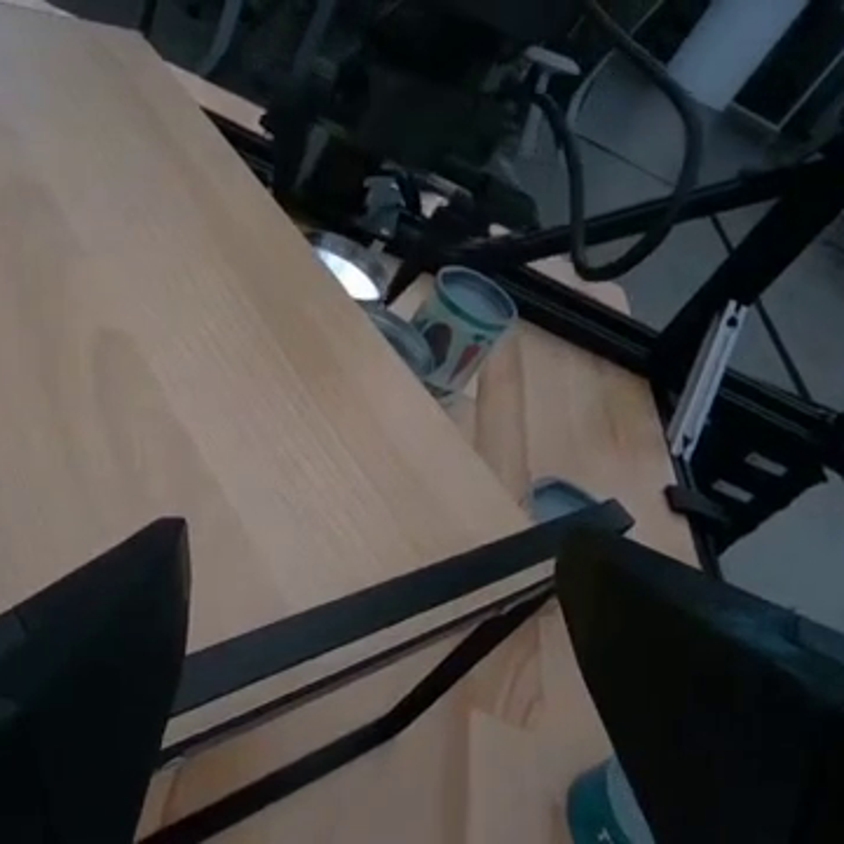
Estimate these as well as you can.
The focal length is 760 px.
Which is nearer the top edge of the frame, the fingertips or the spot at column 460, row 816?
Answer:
The fingertips are closer to the top edge than the spot at column 460, row 816.
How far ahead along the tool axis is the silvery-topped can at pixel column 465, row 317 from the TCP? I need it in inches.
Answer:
Roughly 16.6 in ahead of the tips.
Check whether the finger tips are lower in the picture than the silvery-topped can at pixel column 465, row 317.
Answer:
Yes.
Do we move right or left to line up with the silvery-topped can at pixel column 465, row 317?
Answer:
Right.
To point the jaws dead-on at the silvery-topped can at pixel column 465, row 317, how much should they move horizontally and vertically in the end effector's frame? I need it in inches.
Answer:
It's 3.5 in right and 2.0 in down.
